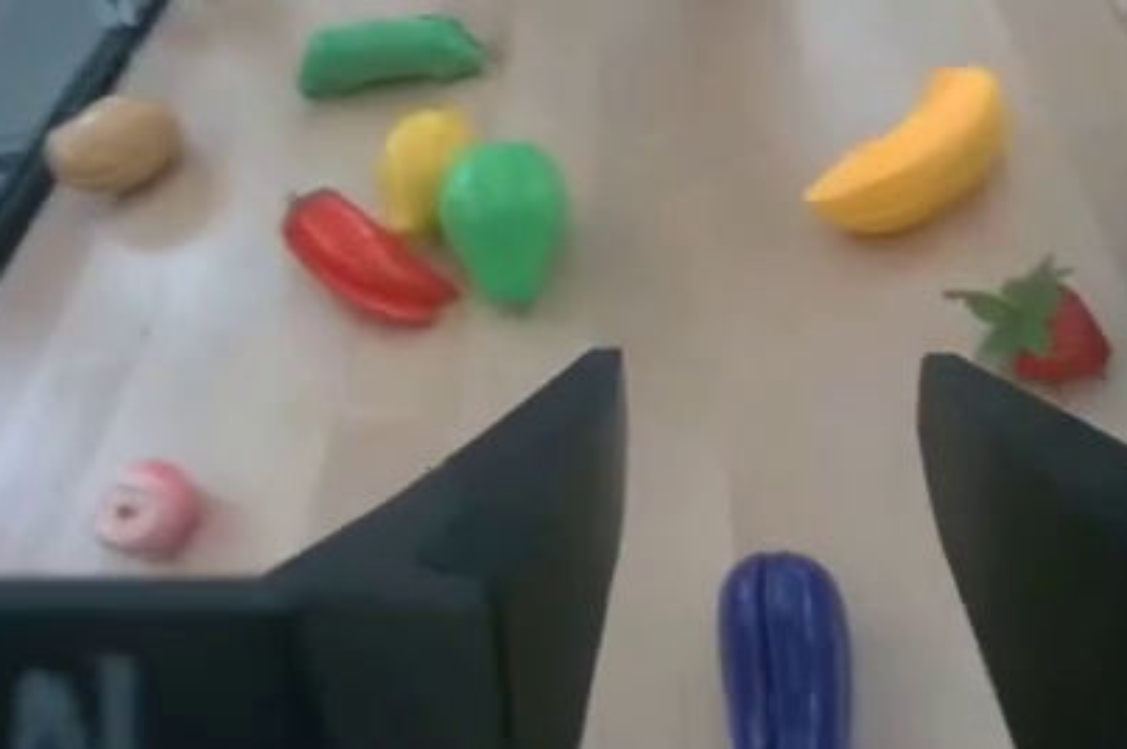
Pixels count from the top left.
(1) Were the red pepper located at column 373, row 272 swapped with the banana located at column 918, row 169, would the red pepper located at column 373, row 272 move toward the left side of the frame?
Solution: no
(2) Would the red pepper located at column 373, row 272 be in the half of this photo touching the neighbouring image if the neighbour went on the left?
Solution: yes
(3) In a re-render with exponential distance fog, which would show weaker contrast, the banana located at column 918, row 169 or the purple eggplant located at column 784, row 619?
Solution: the banana
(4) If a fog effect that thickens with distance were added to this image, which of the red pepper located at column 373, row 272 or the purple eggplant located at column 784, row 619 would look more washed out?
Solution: the red pepper
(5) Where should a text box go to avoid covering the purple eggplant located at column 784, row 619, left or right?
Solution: left
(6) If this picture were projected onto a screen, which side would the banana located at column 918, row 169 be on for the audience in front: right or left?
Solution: right
